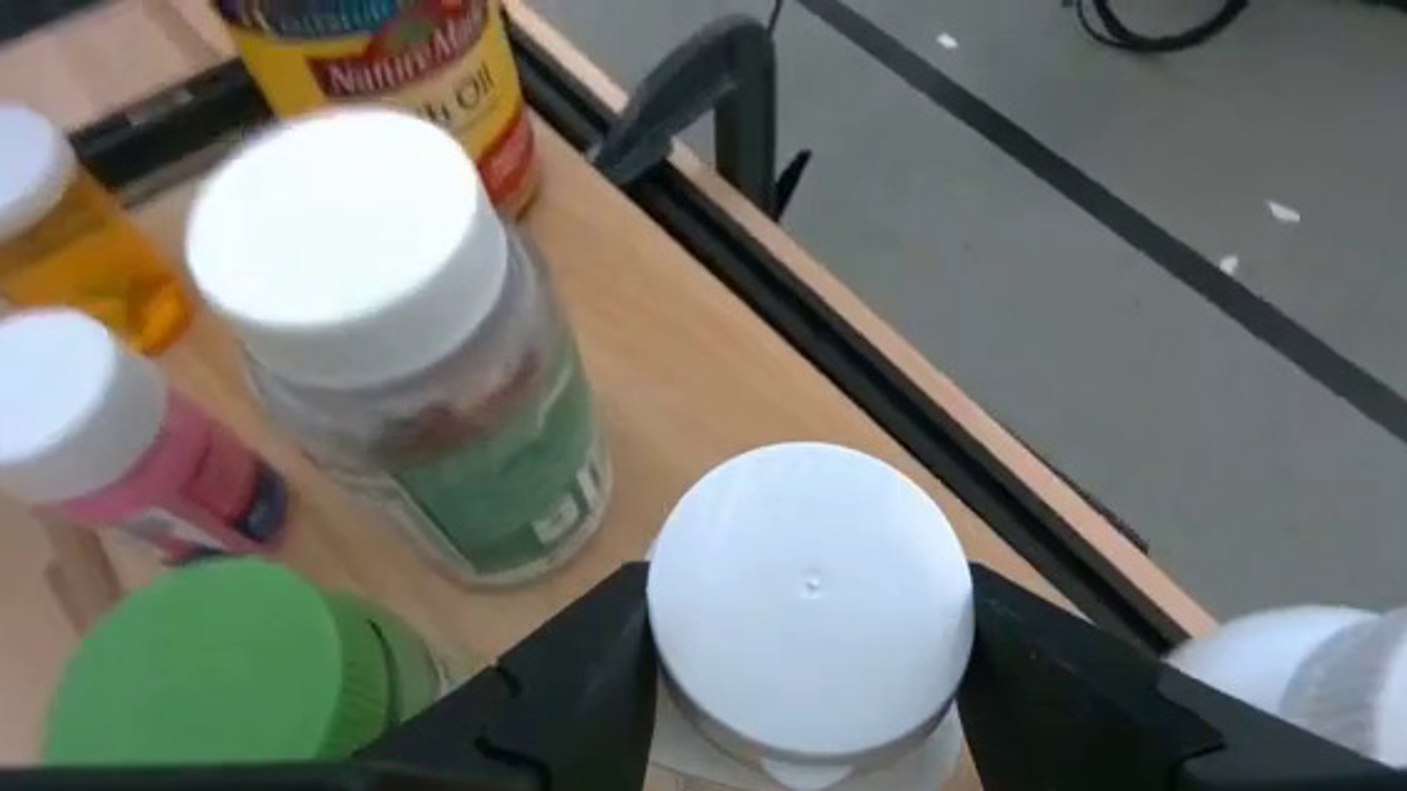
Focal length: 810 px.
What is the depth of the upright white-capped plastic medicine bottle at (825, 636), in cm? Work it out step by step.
Real size ≈ 3.5 cm
Edge pixels: (654, 636), (971, 636)
Apparent size = 971 − 654 = 317 px
Distance from the camera = focal length × real size ÷ apparent size = 810 × 3.5 ÷ 317 = 8.9 cm
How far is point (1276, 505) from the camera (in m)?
1.179
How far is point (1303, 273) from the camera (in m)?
1.366
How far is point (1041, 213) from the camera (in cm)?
143.7
